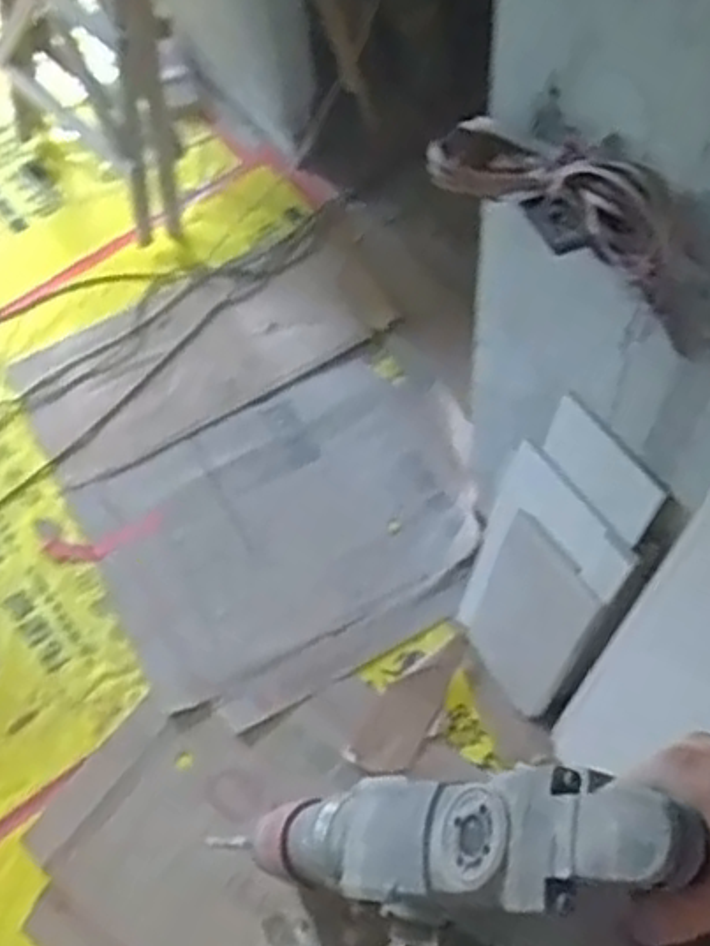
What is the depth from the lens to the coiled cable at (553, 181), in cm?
125.6
